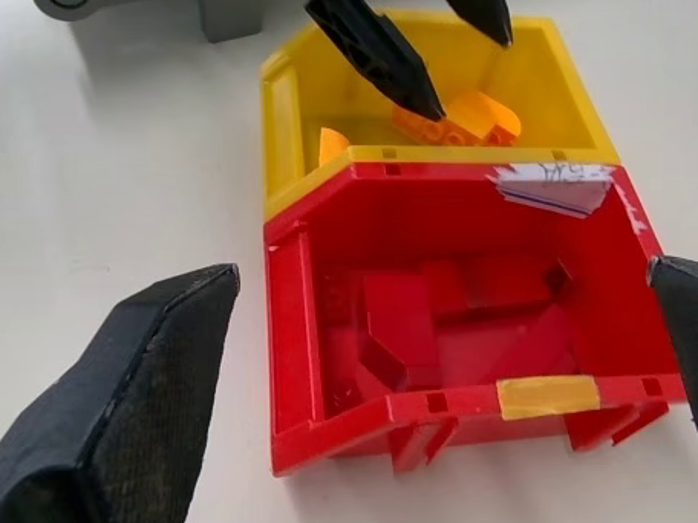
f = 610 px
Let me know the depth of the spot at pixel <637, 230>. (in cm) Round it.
27 centimetres.
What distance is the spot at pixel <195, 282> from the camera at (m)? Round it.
0.09 metres.
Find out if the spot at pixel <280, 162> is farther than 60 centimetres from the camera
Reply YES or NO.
NO.
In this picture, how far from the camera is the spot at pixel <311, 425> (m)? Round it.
0.23 metres.
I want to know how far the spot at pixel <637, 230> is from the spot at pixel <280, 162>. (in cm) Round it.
18 centimetres.
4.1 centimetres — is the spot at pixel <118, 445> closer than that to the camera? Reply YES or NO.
NO.
